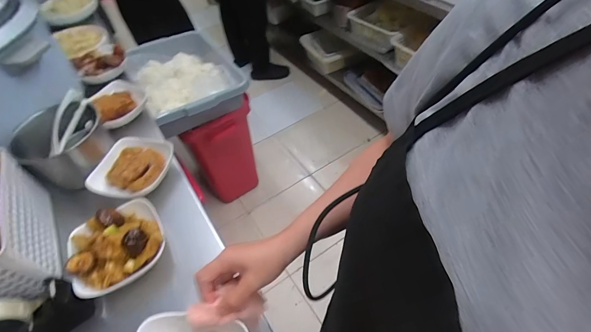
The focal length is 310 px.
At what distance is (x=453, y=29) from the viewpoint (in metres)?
0.231

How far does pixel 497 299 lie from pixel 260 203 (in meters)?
1.463

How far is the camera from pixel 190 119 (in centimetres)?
104.5

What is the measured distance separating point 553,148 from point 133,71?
1.429m

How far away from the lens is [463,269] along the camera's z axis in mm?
164

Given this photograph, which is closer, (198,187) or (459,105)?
(459,105)

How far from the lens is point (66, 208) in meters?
0.688

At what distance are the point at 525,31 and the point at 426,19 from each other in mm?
1398

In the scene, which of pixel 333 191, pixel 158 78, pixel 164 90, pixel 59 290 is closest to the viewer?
pixel 333 191

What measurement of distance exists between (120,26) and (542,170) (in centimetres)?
287.6

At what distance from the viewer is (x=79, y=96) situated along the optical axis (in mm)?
690

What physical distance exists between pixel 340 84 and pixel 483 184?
1695 mm

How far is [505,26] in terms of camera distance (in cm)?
18.9

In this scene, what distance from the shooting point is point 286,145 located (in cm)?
182.6

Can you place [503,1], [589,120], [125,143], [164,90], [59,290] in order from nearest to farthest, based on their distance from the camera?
1. [589,120]
2. [503,1]
3. [59,290]
4. [125,143]
5. [164,90]

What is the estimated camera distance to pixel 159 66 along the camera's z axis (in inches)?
50.70

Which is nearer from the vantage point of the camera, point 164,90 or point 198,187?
point 164,90

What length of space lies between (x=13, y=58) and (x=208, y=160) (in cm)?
73.0

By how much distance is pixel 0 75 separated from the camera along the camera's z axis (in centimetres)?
61.0

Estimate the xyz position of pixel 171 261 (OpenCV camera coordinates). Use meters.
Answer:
(-0.238, 0.184, 0.585)

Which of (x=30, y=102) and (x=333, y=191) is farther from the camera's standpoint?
(x=30, y=102)

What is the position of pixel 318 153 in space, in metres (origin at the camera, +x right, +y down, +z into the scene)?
(0.137, -0.076, 1.791)

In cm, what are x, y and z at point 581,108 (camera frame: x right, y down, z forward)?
(14.1, -2.8, 15.1)
